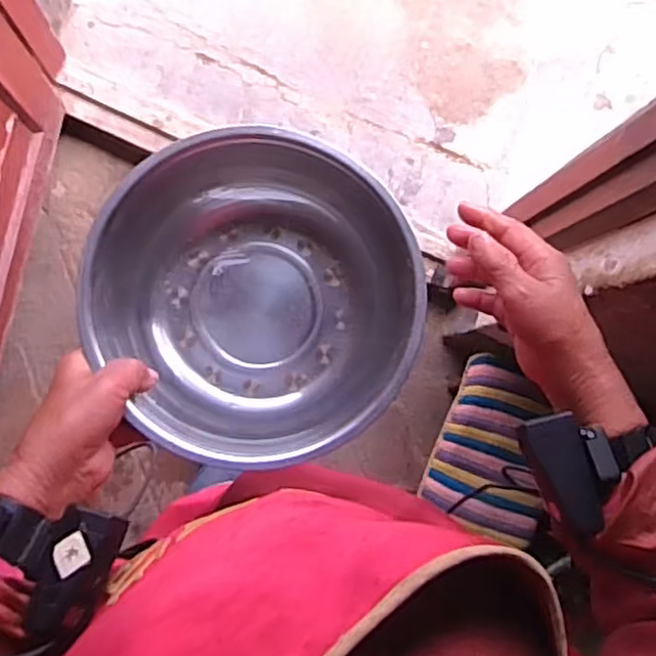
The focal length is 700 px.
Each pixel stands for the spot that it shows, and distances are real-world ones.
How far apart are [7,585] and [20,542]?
0.030m

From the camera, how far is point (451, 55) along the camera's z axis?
4.547 feet

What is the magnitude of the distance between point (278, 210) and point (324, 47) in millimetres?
946

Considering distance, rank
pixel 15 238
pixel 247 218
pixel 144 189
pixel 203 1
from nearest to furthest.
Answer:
pixel 144 189
pixel 247 218
pixel 15 238
pixel 203 1

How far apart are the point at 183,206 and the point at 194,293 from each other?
0.214 ft

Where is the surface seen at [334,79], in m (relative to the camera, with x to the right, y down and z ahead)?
(0.012, -0.481, 1.358)

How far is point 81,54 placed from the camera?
1.292 metres

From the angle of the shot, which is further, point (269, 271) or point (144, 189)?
point (269, 271)

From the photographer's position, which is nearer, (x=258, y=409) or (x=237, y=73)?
(x=258, y=409)

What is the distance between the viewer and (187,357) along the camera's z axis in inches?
20.73

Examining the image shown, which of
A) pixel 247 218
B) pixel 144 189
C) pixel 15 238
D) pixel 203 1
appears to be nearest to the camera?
pixel 144 189

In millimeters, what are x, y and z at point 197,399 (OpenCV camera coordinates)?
(-95, 52, 508)

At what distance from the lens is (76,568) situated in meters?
0.384

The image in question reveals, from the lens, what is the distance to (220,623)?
242 millimetres

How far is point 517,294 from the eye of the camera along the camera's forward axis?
1.419 ft

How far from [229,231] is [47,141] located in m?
0.815

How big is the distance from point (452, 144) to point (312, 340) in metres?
0.958

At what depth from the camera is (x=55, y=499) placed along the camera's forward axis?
1.356ft

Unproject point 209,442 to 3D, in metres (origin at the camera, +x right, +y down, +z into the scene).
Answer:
(-0.078, 0.076, 0.461)

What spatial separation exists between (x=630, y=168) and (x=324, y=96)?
799mm

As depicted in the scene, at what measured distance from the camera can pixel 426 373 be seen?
1.337 meters

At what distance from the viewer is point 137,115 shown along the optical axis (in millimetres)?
1244

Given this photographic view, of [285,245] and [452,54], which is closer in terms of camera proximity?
[285,245]
